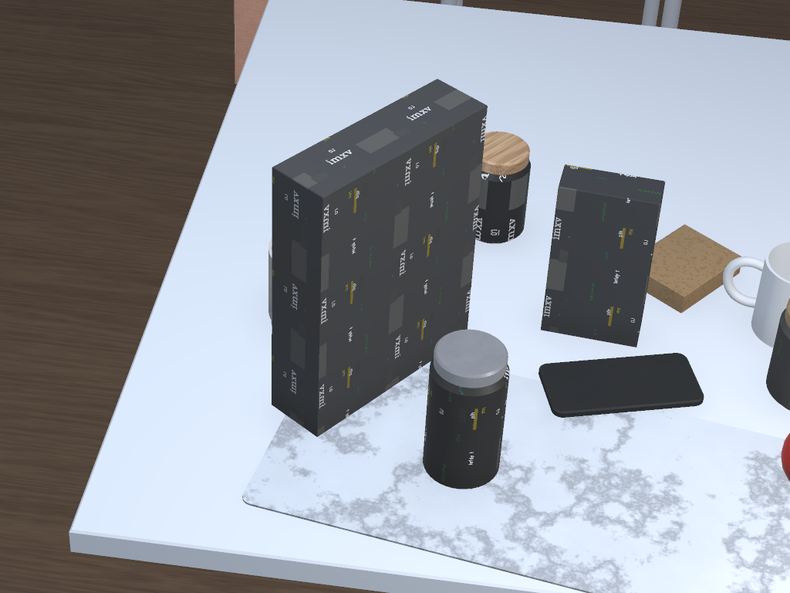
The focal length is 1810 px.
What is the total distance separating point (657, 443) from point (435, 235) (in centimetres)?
28.1

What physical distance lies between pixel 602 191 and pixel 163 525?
50.4 cm

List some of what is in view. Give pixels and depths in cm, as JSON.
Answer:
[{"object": "jar", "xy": [466, 409], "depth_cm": 154.0}]

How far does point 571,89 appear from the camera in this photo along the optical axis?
213.8 centimetres

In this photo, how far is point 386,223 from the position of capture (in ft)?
5.151

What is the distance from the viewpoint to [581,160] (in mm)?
2023

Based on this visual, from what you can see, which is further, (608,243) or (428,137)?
(608,243)

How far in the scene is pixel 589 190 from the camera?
5.502 feet

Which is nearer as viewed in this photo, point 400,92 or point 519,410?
point 519,410

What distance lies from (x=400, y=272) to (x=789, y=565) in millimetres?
425

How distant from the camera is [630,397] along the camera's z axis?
1.702 m

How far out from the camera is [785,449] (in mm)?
1606

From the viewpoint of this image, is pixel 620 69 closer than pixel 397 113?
No

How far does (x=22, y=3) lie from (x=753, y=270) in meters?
2.141

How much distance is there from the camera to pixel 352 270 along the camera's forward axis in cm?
156.6

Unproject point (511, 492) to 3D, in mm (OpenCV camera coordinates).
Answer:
(103, 174, 1608)

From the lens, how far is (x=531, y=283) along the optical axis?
6.055 ft

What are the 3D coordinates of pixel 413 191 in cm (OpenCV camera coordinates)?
(1.6, -9.2, 157.8)
